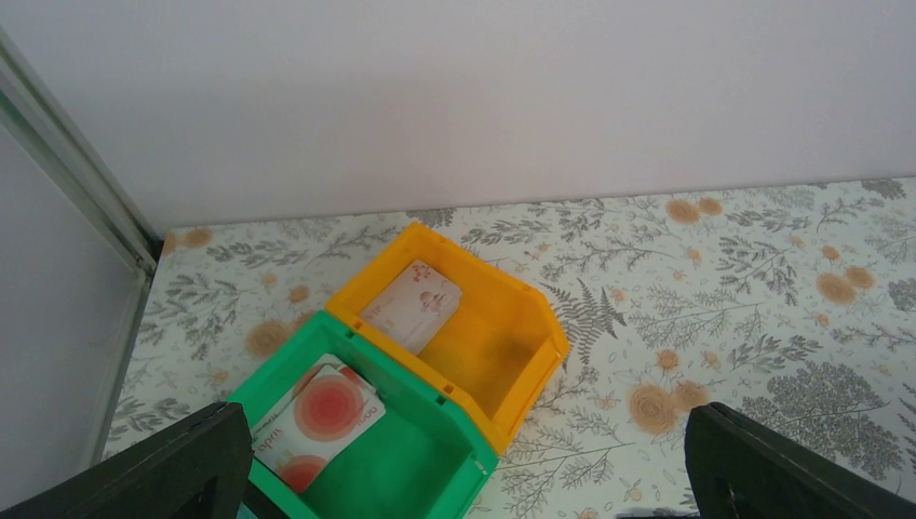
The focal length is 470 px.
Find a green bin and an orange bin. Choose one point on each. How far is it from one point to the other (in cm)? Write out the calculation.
Green bin: pixel (415, 467), depth ~ 38.5 cm
Orange bin: pixel (490, 357), depth ~ 44.6 cm
Difference across the image ~ 10.3 cm
Depth difference = 44.6 - 38.5 = 6.1 cm
Total distance = sqrt(difference across the image**2 + depth difference**2) = sqrt(10.3**2 + 6.1**2) = 12.0 cm
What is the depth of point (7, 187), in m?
0.359
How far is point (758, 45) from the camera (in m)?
0.439
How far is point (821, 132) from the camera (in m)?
0.547
